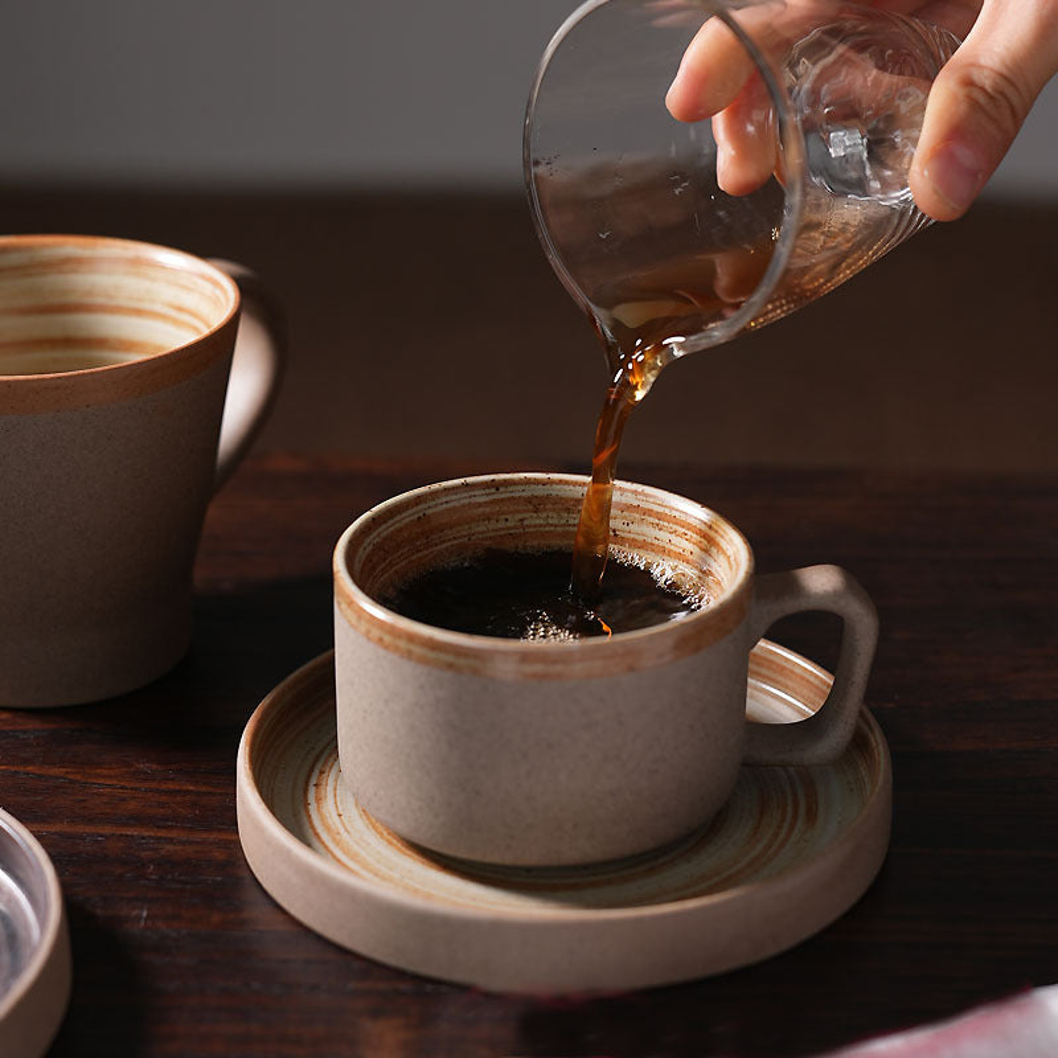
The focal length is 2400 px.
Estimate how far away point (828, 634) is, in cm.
62.3
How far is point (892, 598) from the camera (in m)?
0.64
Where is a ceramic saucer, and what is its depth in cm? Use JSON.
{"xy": [565, 911], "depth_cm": 49.2}
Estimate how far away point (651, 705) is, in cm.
48.8
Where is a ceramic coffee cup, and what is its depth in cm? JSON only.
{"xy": [568, 700], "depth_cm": 48.1}
